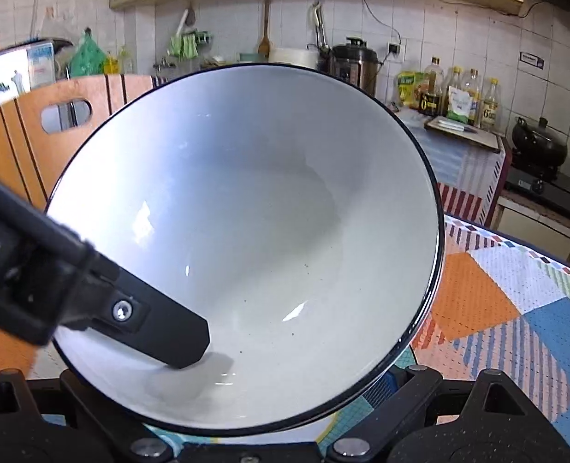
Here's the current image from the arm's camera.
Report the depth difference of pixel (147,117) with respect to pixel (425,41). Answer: Around -118.1 cm
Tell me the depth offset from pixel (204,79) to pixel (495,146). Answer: Around 84.9 cm
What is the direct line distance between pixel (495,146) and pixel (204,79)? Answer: Around 115.2 cm
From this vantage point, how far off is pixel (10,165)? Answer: Around 41.0 cm
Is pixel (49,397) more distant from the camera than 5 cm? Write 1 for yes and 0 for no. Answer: 1
